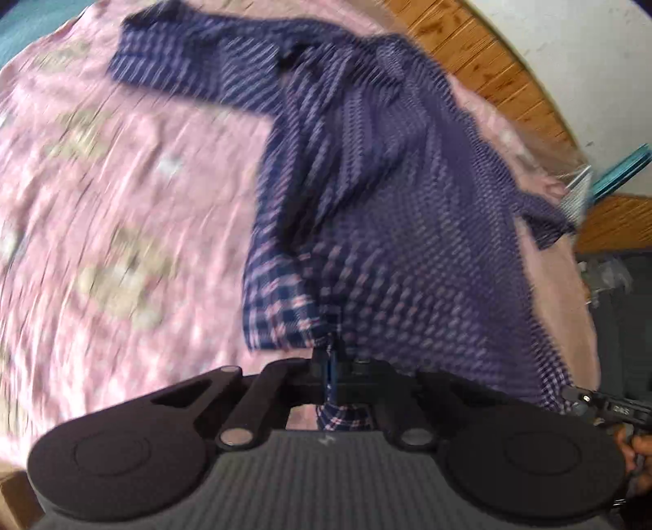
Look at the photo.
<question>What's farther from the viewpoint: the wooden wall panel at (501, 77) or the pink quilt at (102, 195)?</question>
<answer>the wooden wall panel</answer>
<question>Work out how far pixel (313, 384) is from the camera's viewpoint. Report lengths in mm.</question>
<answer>Depth: 95 millimetres.</answer>
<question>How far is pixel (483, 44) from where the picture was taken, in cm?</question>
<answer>The camera is 49.7 centimetres from pixel (483, 44).</answer>
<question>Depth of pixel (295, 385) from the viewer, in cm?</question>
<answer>About 9.4 centimetres from the camera.</answer>
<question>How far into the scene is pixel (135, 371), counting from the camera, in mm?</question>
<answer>138 millimetres or so.</answer>
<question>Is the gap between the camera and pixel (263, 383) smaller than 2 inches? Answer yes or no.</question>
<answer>No</answer>
